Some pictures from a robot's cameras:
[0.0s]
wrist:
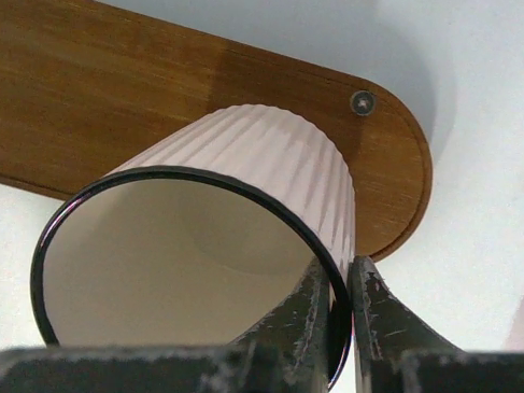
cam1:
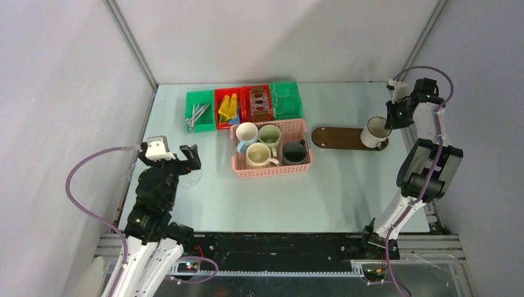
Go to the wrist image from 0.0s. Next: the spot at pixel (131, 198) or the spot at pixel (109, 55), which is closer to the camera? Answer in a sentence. Between the spot at pixel (131, 198) and the spot at pixel (109, 55), the one that comes first in depth is the spot at pixel (131, 198).
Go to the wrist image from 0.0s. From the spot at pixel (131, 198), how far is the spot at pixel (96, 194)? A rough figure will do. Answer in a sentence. The direct distance between the spot at pixel (131, 198) and the spot at pixel (96, 194) works out to 3 centimeters.
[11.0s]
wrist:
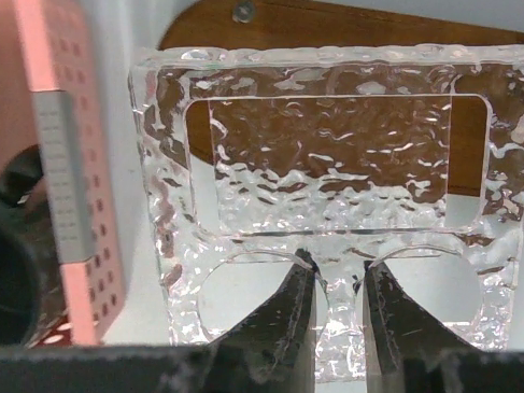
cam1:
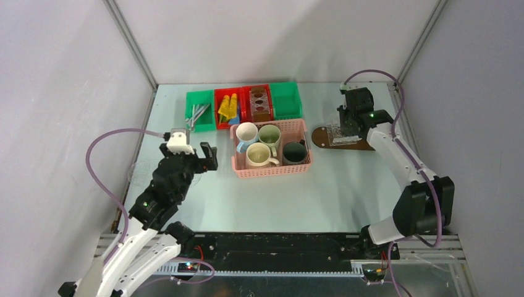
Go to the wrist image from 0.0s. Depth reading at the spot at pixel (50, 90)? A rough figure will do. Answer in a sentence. The spot at pixel (50, 90) sits 25 centimeters from the camera.
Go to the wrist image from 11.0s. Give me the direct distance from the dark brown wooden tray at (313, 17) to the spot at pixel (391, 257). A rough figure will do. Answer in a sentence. The Euclidean distance from the dark brown wooden tray at (313, 17) to the spot at pixel (391, 257) measures 18 centimeters.
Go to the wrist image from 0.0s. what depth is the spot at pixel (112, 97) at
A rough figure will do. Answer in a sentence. Relative to the camera, the spot at pixel (112, 97) sits at a depth of 24 centimeters.
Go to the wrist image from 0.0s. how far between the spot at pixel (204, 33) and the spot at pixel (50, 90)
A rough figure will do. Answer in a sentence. In the real scene, the spot at pixel (204, 33) and the spot at pixel (50, 90) are separated by 8 centimeters, point to point.
